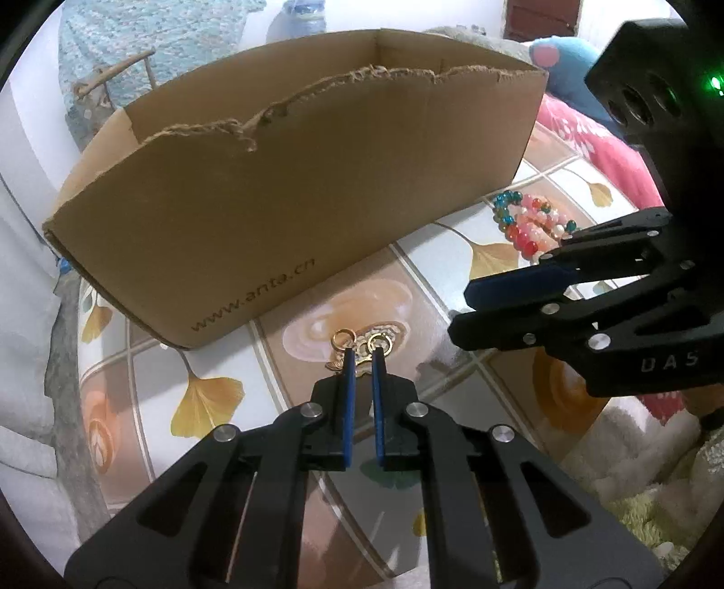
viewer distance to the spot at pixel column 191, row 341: 131 mm
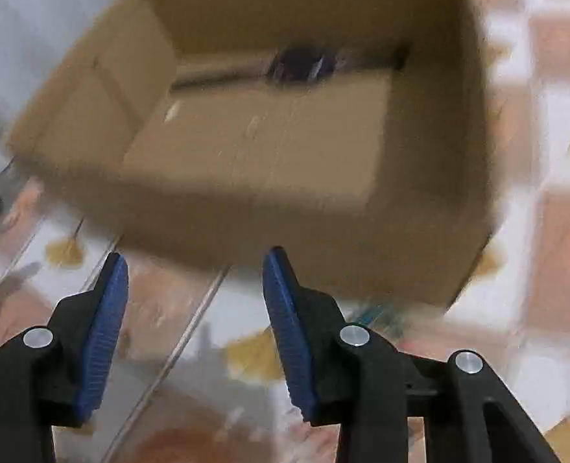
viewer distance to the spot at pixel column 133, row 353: 249 mm
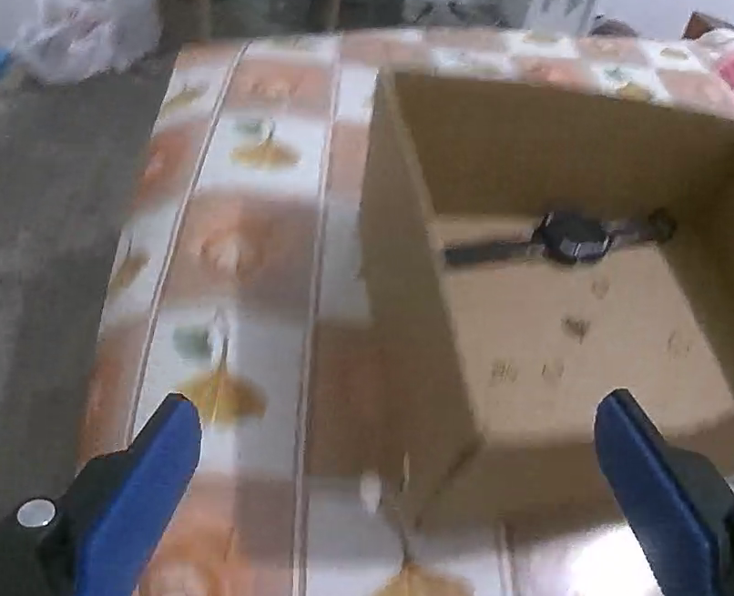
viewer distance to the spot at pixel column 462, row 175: 346 mm
